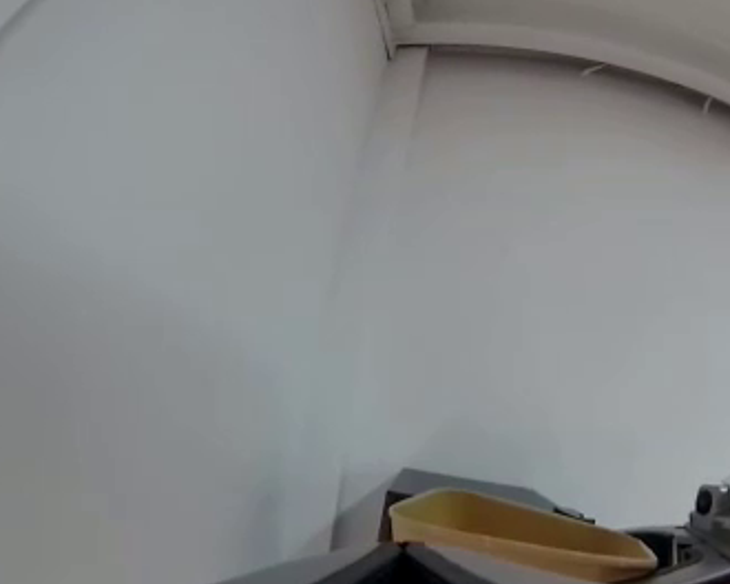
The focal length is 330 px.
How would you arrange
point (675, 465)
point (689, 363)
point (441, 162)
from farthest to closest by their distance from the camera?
point (441, 162) > point (689, 363) > point (675, 465)

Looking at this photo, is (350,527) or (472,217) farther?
(472,217)

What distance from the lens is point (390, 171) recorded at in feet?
3.952

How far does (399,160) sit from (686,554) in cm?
127.8

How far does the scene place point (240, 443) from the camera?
2.096 ft

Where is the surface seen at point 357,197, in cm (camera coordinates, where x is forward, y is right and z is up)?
(118.2, -2.8, 32.6)

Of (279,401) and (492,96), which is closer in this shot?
(279,401)

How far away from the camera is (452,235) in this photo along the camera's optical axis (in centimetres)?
109.0

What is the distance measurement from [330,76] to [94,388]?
0.972m

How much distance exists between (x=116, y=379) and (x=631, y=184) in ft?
5.023

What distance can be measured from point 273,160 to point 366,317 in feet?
1.622

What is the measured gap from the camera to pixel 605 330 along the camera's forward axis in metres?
0.867

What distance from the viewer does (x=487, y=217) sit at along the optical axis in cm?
108.8

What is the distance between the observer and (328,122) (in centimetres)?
97.4

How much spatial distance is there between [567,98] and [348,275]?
1183 mm

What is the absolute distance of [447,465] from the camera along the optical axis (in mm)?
827

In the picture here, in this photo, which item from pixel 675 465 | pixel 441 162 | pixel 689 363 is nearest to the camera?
pixel 675 465

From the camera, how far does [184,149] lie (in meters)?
0.502

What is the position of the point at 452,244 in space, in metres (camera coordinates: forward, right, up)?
(1.078, 0.278, 0.159)

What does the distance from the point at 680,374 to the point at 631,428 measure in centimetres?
24.9

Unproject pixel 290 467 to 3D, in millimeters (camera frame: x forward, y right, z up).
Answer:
(841, -219, -484)

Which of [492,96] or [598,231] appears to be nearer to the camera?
[598,231]

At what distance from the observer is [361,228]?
1.128 metres
